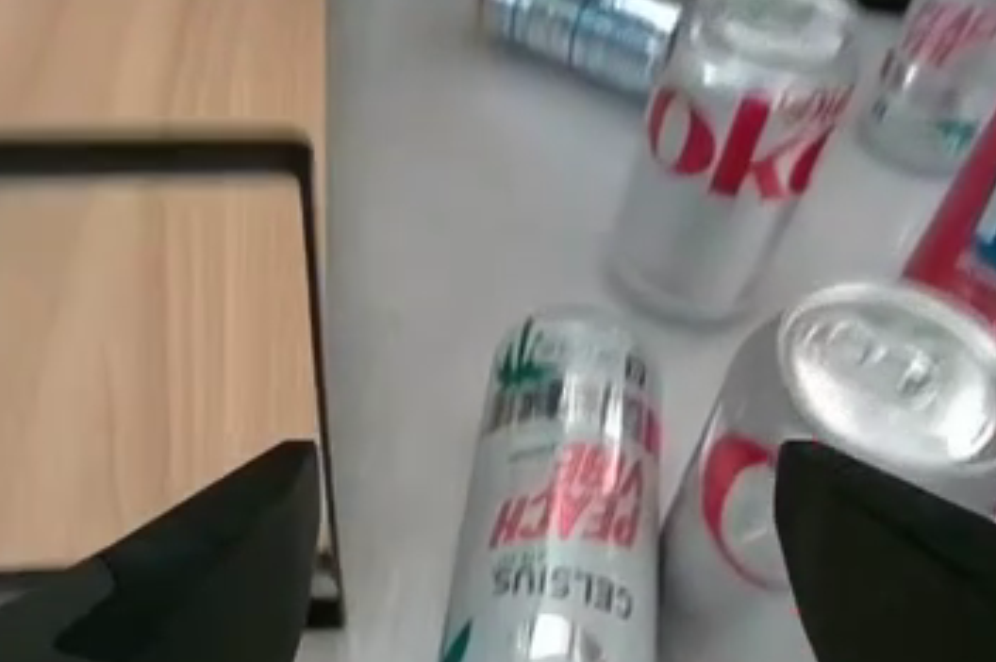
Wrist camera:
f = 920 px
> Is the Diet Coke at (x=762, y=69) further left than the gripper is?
No.
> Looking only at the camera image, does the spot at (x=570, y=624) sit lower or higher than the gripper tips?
Lower.
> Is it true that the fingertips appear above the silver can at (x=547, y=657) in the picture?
Yes.
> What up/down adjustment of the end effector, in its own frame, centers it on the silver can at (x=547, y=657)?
Down: 91 mm.
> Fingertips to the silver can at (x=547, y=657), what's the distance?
119 mm.
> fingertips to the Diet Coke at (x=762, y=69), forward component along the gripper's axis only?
196 mm.
